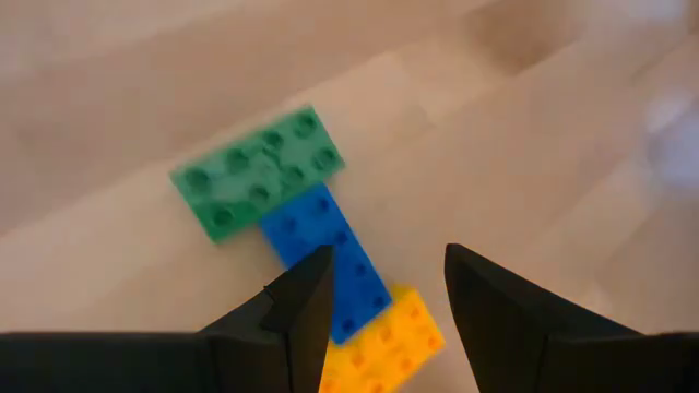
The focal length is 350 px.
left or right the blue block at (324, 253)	left
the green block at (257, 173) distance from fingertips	7.0 cm
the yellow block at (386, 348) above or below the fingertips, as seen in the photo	below
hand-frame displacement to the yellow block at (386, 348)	0.5 cm to the right, 6.2 cm down, 3.0 cm forward
